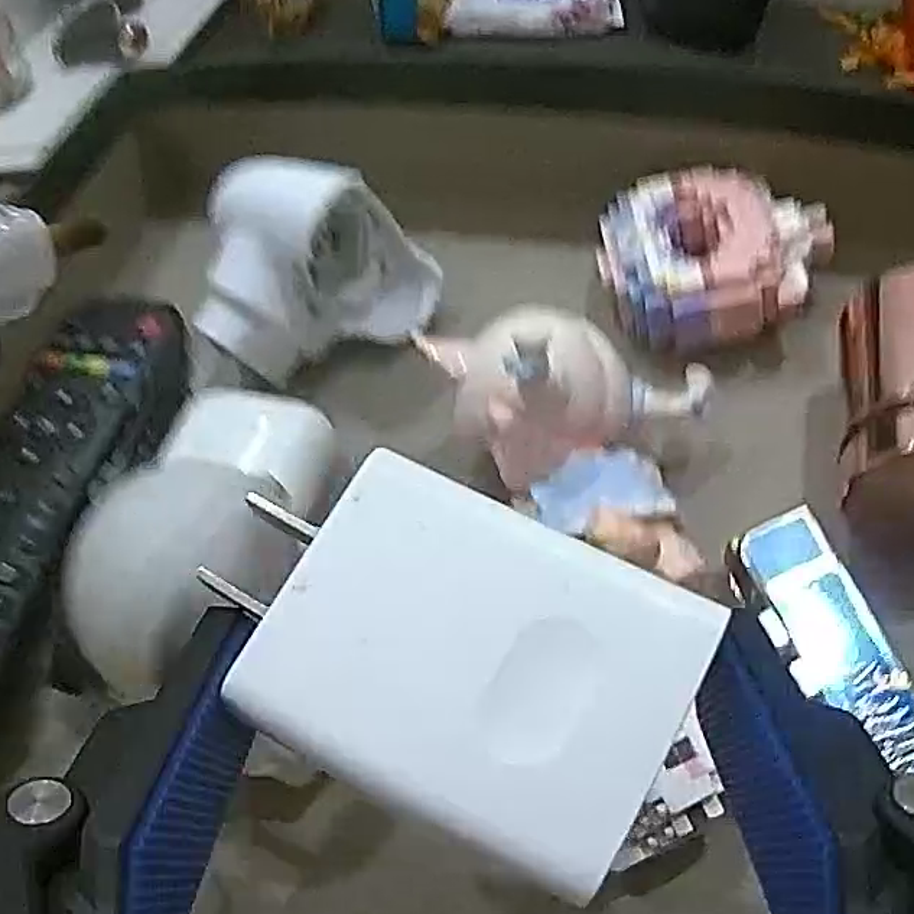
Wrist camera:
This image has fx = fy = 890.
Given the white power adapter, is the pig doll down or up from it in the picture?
up
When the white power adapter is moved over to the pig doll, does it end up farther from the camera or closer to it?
farther
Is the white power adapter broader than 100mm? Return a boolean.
false
